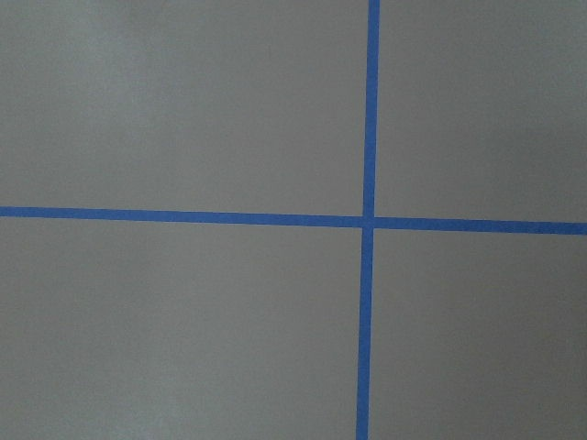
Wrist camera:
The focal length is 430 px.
> How far into the scene is the spot at (322, 335), counting from the camera (centimetres)? Roughly is fine.
37 cm
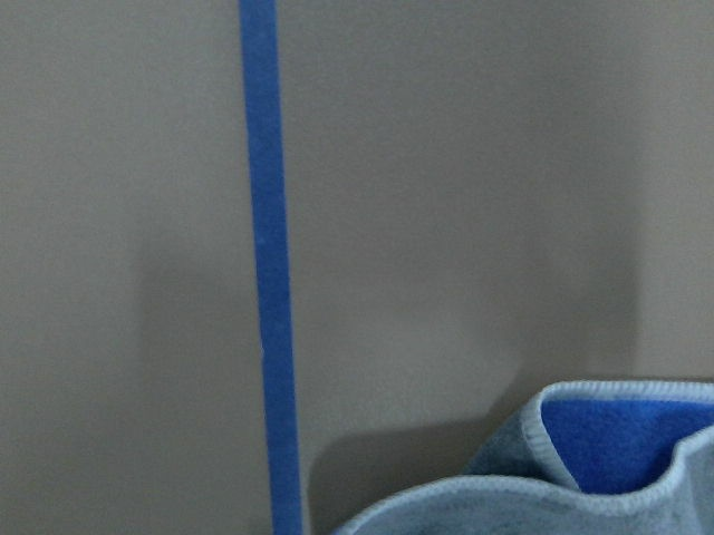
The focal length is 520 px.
> How far into the scene is the spot at (158, 415), counting from the camera (centimetres)? Roughly is fine.
17 cm
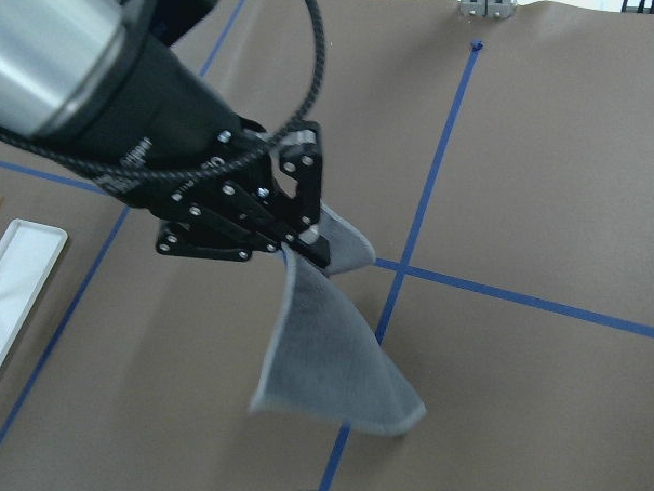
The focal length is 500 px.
> How far into the scene is the spot at (234, 483), counting from the camera (centimetres)? Roughly is fine.
51 cm
